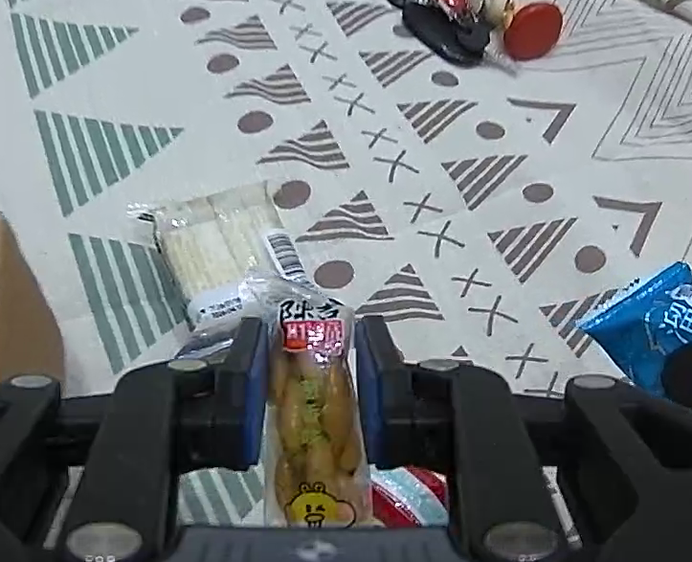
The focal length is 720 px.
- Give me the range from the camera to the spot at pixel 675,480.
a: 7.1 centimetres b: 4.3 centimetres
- a
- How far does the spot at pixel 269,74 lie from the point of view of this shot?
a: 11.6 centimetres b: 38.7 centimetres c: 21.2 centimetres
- b
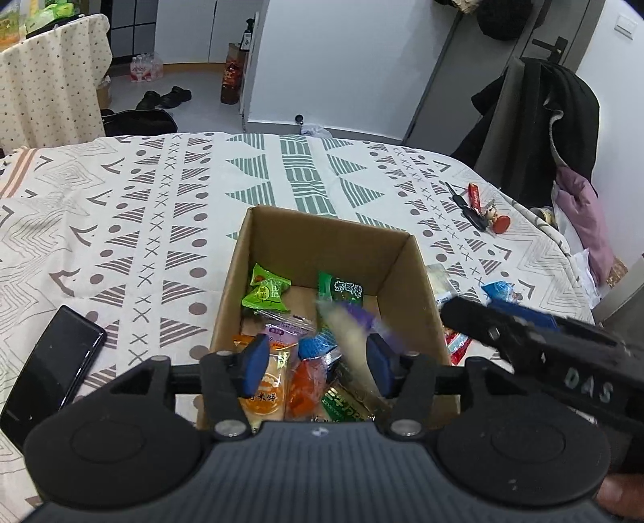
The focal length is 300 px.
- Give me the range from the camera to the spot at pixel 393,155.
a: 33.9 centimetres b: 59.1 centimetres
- b
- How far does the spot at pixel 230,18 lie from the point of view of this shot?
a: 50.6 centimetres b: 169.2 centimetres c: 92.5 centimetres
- b
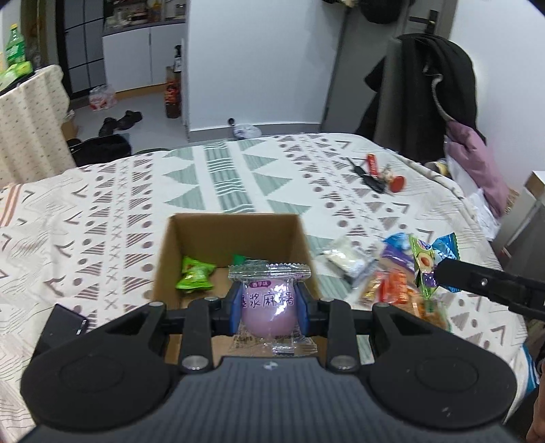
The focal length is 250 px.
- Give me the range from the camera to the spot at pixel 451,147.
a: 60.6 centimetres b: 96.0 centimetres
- a
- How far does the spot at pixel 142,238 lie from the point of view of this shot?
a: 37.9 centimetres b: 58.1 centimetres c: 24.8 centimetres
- a
